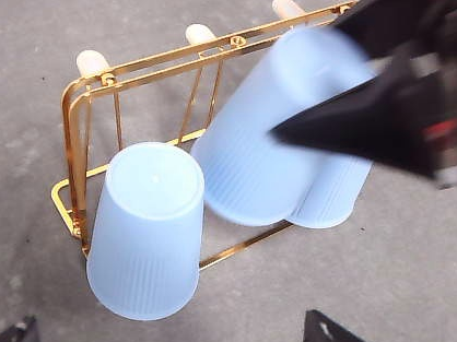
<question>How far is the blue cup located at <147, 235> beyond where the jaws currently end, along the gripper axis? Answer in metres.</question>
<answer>0.15</answer>
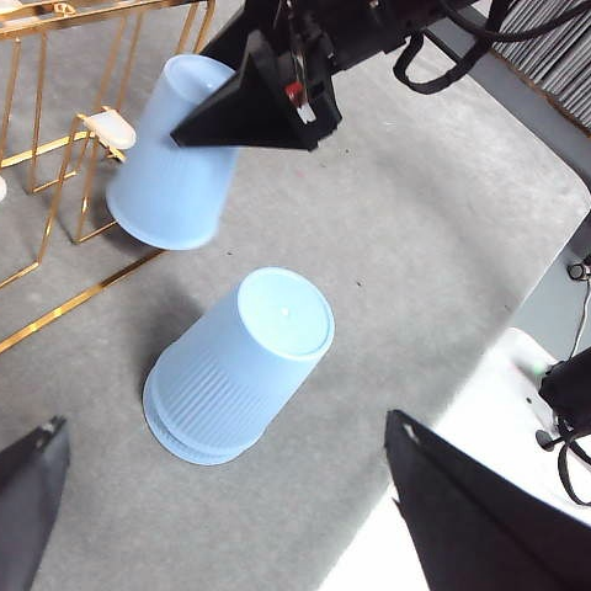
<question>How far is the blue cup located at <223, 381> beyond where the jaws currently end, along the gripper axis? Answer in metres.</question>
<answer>0.16</answer>
